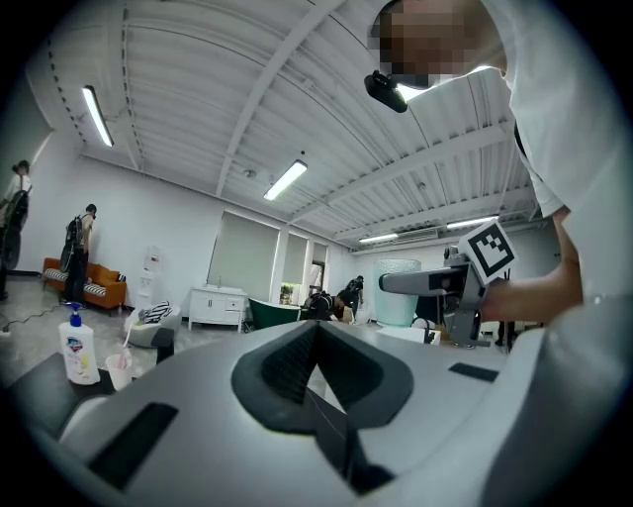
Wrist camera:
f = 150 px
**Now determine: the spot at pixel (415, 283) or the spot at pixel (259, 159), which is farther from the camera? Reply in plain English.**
It would be the spot at pixel (259, 159).

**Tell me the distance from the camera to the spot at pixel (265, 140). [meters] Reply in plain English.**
1.71 m or so.

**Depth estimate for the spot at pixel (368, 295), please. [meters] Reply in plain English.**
That's 4.95 m.

